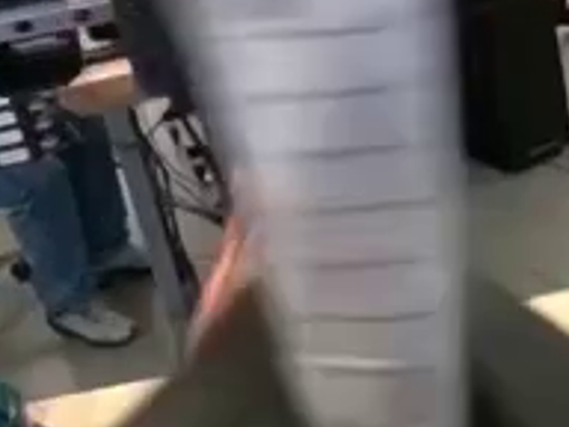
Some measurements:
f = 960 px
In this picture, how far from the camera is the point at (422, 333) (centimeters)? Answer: About 7.1 cm
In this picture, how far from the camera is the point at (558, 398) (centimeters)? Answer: About 7.1 cm
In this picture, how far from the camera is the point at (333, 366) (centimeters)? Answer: About 7.2 cm
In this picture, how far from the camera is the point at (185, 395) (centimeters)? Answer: About 7.1 cm
